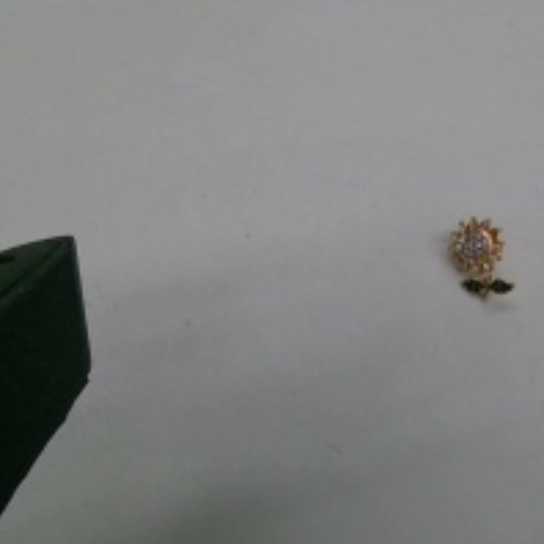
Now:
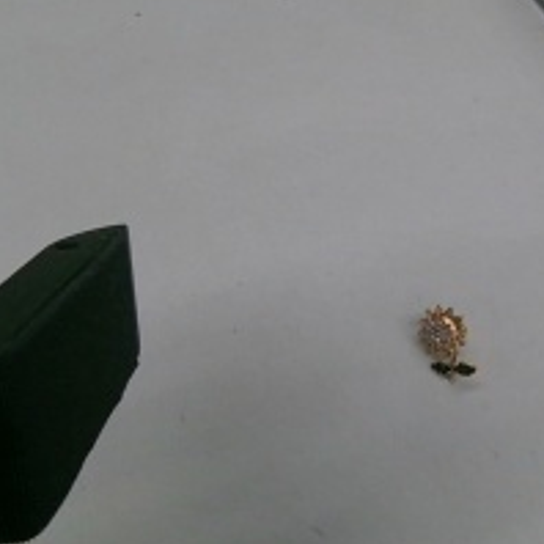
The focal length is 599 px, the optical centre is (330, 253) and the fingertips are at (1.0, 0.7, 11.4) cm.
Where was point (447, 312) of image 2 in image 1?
[483, 223]
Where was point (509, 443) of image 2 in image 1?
out of view
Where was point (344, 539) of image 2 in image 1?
[363, 460]
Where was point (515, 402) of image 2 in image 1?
out of view
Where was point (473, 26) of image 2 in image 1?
out of view
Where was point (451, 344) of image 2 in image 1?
[487, 259]
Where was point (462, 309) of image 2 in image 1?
[500, 222]
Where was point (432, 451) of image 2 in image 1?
[462, 372]
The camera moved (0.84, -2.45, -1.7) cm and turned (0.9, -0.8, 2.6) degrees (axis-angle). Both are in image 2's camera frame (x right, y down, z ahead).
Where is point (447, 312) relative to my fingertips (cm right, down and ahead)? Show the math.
In image 1: (483, 223)
Lens distortion: small
Without the rotation = (483, 223) rotated by (-0.9, 0.8, -2.6) degrees = (491, 225)
Shift in y = 225 - 312 = -87 px
Pixels from centre = 225 - 253 = -28 px
Depth = (focal length · move down - pixels from centre · move ahead) / shift = (599 · (-2.45) - (-28) · (-1.7)) / (-87) = (-1467.55 - 47.6) / (-87) = -1515.15 / (-87) = 17.4 cm
Right of the camera = (x - centre x) · depth / focal length = (447 - 330) · 17.4 / 599 = 3.4 cm
Down from the camera = (y - centre y) · depth / focal length = (312 - 253) · 17.4 / 599 = 1.7 cm
Offset = (right, down, depth) - fingertips = (3.4, 1.7, 17.4) - (1.0, 0.7, 11.4) = (2.4, 1.0, 6.0) cm
Would the fingertips close on that exact spot? no
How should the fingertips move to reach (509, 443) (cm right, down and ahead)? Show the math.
In image 1: out of view, so can't triangulate
Depth by eye ≈ 16.7 cm
Right of the camera = (x - centre x) · depth / focal length = (509 - 330) · 16.7 / 599 = 5.0 cm
Down from the camera = (y - centre y) · depth / focal length = (443 - 253) · 16.7 / 599 = 5.3 cm
Offset = (right, down, depth) - fingertips = (5.0, 5.3, 16.7) - (1.0, 0.7, 11.4) = (4.0, 4.6, 5.3) cm
Would the fingertips close on that exact spot? no
